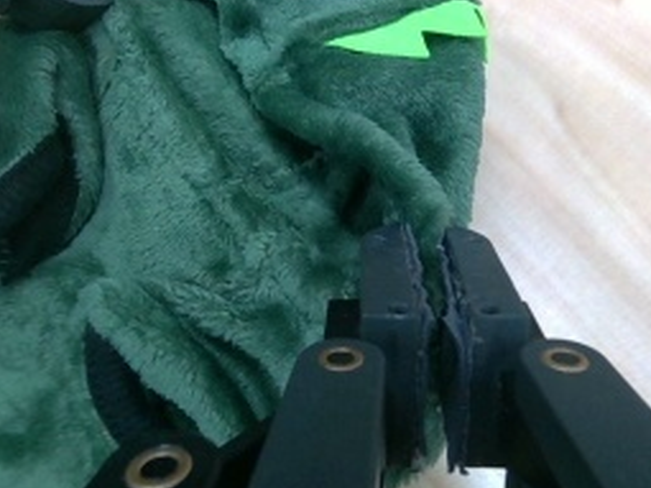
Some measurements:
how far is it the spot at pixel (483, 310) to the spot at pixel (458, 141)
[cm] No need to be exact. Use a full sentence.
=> The distance of the spot at pixel (483, 310) from the spot at pixel (458, 141) is about 6 cm.
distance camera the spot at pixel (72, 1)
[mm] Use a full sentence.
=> The estimated depth of the spot at pixel (72, 1) from the camera is 137 mm.
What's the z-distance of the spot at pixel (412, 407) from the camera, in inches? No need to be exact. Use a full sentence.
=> The z-distance from the camera to the spot at pixel (412, 407) is 3 in.
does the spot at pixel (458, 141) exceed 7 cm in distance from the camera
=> yes
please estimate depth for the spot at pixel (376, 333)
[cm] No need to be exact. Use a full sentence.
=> From where the picture was taken, the spot at pixel (376, 333) is about 8 cm away.
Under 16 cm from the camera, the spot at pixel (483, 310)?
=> yes
